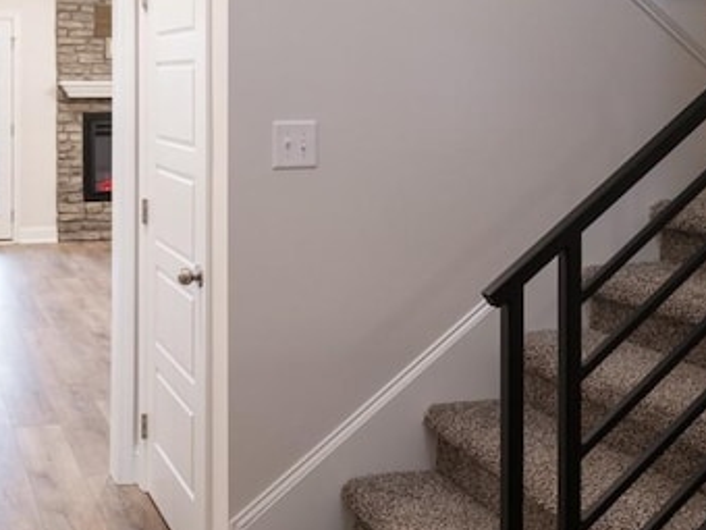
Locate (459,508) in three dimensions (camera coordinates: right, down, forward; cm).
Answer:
(27, 62, 336)

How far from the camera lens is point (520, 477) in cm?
243

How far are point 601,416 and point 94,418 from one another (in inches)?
119

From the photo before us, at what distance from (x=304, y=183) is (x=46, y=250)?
874cm

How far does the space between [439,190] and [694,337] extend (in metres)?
1.16

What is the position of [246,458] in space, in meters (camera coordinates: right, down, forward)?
(-0.28, 0.51, 3.46)

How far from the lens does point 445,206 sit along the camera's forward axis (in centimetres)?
357

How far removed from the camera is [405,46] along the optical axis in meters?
3.50

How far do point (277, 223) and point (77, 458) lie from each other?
6.97ft

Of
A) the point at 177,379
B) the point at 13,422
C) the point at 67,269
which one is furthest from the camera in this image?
the point at 67,269

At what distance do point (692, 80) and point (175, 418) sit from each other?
1.87 metres

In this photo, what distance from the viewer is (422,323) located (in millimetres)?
3585

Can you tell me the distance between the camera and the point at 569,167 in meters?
3.67

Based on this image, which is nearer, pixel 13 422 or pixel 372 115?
pixel 372 115

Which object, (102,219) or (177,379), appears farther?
(102,219)

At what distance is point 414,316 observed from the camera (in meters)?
3.57

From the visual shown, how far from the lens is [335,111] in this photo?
11.3 ft

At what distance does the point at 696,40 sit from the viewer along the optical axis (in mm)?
3767

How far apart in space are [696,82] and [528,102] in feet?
1.71

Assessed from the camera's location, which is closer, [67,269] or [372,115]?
[372,115]

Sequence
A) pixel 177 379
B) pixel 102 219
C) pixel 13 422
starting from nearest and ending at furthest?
1. pixel 177 379
2. pixel 13 422
3. pixel 102 219

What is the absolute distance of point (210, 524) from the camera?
368 cm

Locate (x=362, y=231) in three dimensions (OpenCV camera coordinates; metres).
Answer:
(0.02, -0.09, 3.50)
